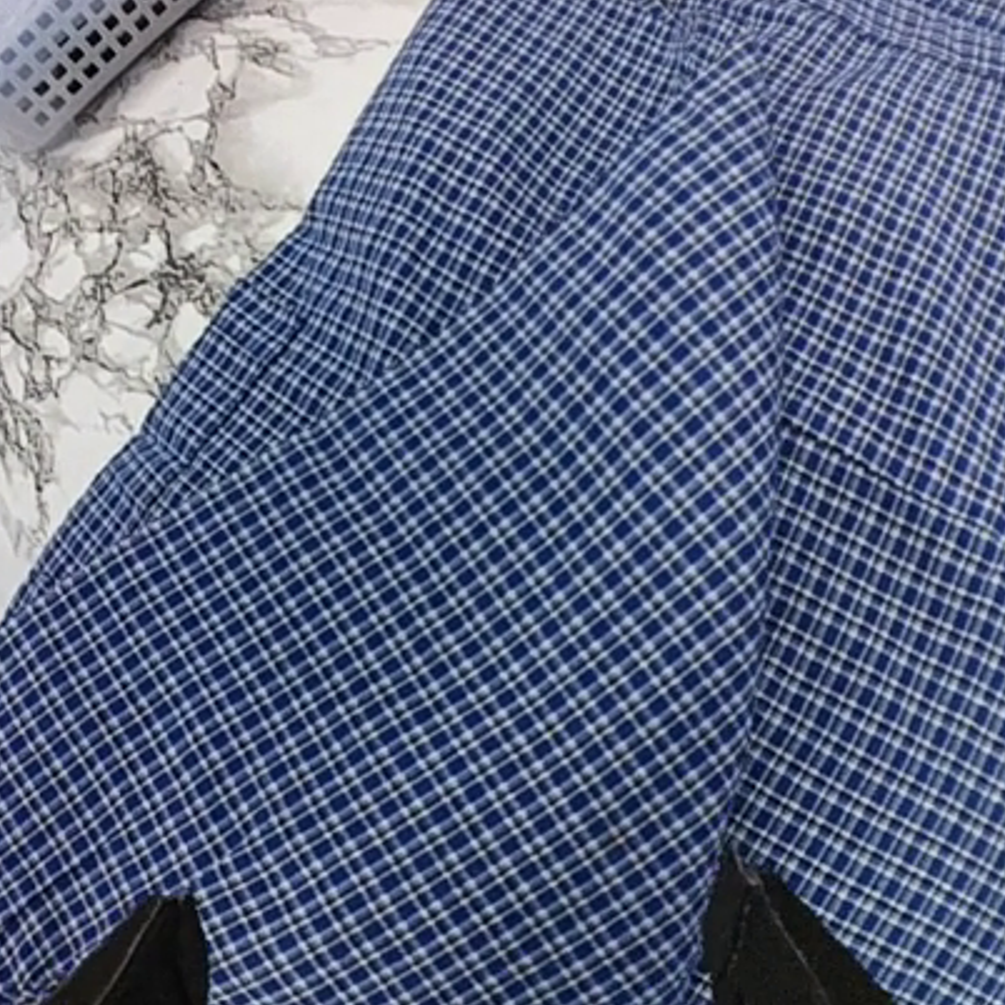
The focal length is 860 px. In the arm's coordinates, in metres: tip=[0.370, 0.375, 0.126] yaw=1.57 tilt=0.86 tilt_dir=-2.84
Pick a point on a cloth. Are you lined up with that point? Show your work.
Cloth: at (711, 446)
Where the gripper would land, going straight down: (574, 873)
Offset right in the picture ≈ 0.039 m
Offset up in the picture ≈ 0.096 m
Picture right, in the arm's axes = (cos(yaw), sin(yaw)) = (cos(1.57), sin(1.57)) = (0.001, 1.000)
Picture up, in the arm's axes = (-sin(yaw), cos(yaw)) = (-1.000, 0.001)
Move = offset right × picture right + offset up × picture up = 0.039 × (0.001, 1.000) + 0.096 × (-1.000, 0.001) = (-0.096, 0.039) m
New position = tip + move = (0.370, 0.375) + (-0.096, 0.039) = (0.274, 0.414) m
Length of the move = √((-0.096)² + 0.039²) = 0.104 m
Lined up (within 0.02 m)? 0.104 ≥ 0.02, so no
